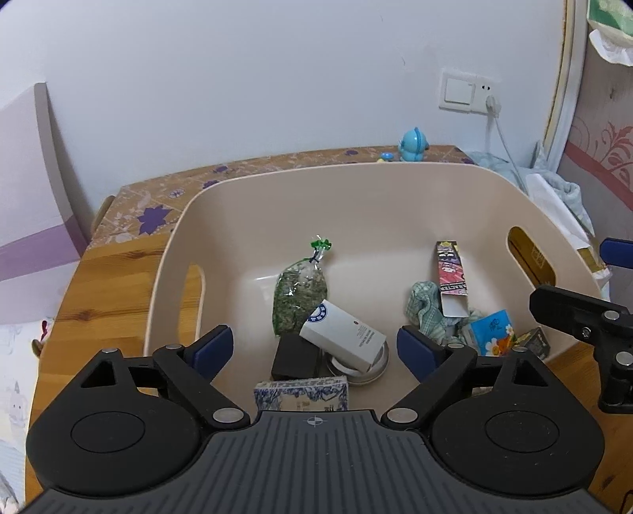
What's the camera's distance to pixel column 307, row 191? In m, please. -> Pixel column 307, row 191 lies at roughly 0.262 m from the camera.
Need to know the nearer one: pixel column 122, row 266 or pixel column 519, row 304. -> Comparing how far pixel column 122, row 266 and pixel column 519, row 304 are from the camera, the nearer is pixel column 519, row 304.
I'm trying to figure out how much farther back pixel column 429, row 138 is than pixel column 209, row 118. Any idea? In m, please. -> The camera's distance to pixel column 429, row 138 is greater than its distance to pixel column 209, row 118 by 0.103 m.
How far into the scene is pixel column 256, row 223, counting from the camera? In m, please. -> Along the camera's viewing axis, pixel column 256, row 223 is 0.274 m out.
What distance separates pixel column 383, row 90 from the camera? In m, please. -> The distance between the lens and pixel column 383, row 90 is 0.489 m.
